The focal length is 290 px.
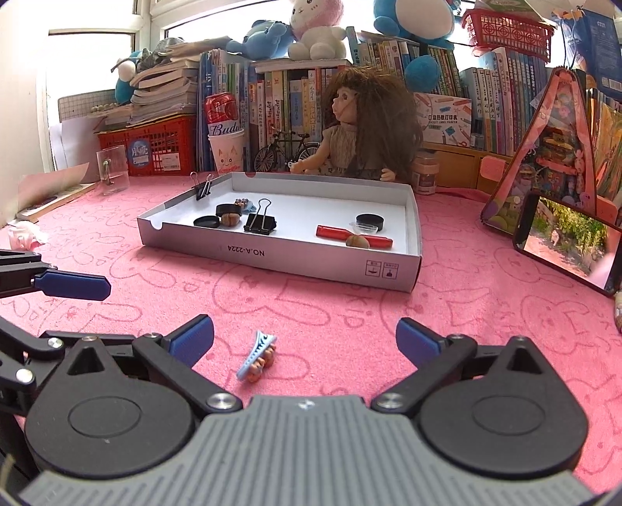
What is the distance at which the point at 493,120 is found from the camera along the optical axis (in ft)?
1.446

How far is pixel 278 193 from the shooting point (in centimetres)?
47.2

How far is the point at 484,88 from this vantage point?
419mm

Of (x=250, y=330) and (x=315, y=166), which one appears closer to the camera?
(x=250, y=330)

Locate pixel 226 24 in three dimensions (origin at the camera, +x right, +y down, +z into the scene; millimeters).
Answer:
(-255, -699, 686)

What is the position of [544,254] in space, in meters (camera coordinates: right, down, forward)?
(0.290, 0.009, 0.268)

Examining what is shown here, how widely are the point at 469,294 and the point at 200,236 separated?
25.9 cm

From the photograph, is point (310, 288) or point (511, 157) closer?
point (310, 288)

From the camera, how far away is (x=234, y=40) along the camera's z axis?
1.807 feet

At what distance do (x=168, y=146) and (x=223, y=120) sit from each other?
210 mm

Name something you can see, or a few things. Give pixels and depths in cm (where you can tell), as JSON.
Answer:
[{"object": "walnut", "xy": [358, 241]}, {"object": "white box tray", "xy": [272, 257], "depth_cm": 25.6}, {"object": "glass", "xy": [113, 169]}]

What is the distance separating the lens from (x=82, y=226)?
14.63 inches

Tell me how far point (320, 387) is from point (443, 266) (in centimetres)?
18.5

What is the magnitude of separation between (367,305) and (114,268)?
10.27 inches

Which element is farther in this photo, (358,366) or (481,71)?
(481,71)

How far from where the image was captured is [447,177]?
1.646 ft

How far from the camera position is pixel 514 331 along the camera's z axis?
0.181 m

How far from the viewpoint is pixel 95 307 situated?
0.205 meters
